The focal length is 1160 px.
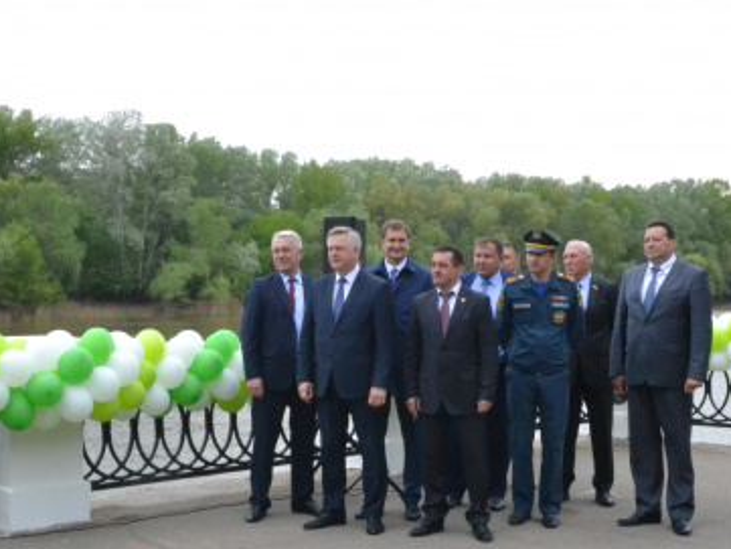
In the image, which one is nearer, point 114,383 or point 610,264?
point 114,383

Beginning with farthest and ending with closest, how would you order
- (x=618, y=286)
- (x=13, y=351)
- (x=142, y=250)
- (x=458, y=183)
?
(x=458, y=183), (x=142, y=250), (x=618, y=286), (x=13, y=351)

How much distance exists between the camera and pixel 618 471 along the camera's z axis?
9365 millimetres

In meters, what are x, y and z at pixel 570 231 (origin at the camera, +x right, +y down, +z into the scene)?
(11.72, -2.43, 66.77)

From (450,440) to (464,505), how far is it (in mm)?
935

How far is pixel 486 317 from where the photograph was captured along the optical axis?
6.76 meters

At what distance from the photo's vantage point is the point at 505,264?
8327 mm

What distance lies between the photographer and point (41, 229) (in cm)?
5392

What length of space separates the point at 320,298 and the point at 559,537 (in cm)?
202

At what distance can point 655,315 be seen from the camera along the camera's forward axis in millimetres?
7107

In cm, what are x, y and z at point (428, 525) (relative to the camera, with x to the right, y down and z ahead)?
(37, 148, 678)

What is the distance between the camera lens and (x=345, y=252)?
278 inches

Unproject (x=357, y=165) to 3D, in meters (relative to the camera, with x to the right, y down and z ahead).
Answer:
(-0.57, -7.49, 79.54)

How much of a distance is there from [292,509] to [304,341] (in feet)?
3.82

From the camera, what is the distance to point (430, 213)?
215ft

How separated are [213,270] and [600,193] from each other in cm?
2831

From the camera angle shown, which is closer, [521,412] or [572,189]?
[521,412]

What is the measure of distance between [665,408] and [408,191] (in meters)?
58.3

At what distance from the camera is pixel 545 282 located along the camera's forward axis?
288 inches

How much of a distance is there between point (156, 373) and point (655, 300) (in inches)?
125

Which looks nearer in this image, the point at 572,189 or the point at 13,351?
the point at 13,351

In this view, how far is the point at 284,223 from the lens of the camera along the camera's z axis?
61.1m

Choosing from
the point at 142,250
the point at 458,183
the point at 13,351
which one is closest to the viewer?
the point at 13,351
